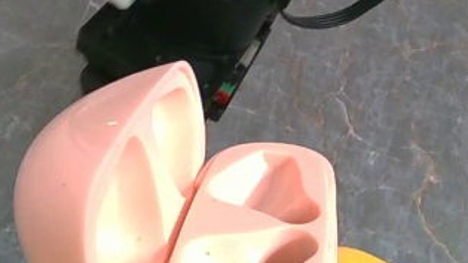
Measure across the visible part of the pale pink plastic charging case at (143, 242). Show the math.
True span: about 3.7 cm
Edge pixels: (21, 242), (336, 242)
Span in pixels = 336 - 21 = 315 px
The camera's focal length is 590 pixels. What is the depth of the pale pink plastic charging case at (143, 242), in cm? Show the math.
Distance from the camera = focal length * true span / span in pixels = 590 * 3.7 / 315 = 6.9 cm
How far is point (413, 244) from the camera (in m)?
0.377
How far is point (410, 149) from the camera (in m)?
0.434
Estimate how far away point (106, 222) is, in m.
0.065
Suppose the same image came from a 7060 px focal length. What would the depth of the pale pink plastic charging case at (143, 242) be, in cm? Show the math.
Distance from the camera = focal length * true span / span in pixels = 7060 * 3.7 / 315 = 82.9 cm
